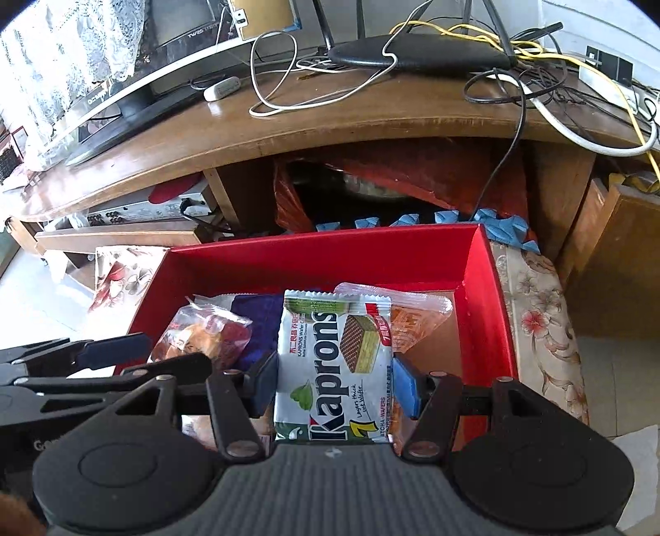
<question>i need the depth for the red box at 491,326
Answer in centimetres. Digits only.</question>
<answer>18.0</answer>
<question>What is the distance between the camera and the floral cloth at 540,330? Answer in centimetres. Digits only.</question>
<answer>21.4</answer>
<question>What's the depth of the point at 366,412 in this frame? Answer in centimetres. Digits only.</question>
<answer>12.6</answer>
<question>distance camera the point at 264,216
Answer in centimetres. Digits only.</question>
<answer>38.5</answer>
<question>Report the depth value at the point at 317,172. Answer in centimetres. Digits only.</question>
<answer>35.6</answer>
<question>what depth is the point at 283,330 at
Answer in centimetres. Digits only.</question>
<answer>14.2</answer>
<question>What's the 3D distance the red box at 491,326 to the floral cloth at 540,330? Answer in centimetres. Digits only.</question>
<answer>8.0</answer>
